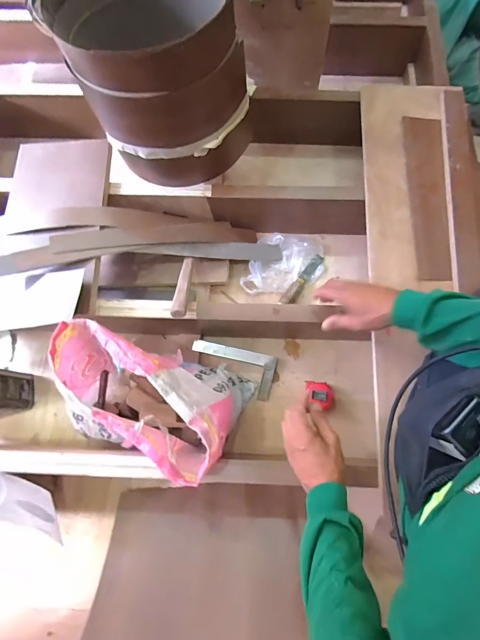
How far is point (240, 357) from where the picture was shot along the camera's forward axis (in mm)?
786

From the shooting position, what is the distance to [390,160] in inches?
27.36

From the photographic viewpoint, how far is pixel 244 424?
0.754 m

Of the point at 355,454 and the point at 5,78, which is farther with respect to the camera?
the point at 5,78

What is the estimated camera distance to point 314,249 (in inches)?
32.78

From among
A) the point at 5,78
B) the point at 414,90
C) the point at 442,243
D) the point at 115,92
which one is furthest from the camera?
the point at 5,78

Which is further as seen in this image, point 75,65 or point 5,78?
point 5,78

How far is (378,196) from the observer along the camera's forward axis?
26.67 inches

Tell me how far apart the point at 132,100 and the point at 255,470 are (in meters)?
0.658

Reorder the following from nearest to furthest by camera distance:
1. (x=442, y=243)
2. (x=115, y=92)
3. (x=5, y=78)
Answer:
(x=115, y=92) → (x=442, y=243) → (x=5, y=78)

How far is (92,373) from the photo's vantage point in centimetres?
72.7

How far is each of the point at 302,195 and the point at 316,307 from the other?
0.878ft

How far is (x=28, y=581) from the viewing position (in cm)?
70.4

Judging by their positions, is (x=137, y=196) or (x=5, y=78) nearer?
(x=137, y=196)

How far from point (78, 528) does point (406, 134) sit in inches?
43.93

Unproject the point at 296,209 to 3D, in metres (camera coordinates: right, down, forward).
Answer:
(0.143, -0.267, 0.770)

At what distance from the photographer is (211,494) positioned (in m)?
0.708

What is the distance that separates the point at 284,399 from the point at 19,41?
123.7cm

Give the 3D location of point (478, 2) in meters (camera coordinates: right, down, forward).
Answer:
(0.767, -1.017, 0.944)

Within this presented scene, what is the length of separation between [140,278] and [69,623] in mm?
684

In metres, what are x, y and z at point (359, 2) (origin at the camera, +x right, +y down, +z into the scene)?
(0.370, -0.963, 0.939)

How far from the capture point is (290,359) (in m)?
0.786

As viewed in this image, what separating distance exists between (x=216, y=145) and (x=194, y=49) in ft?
0.557
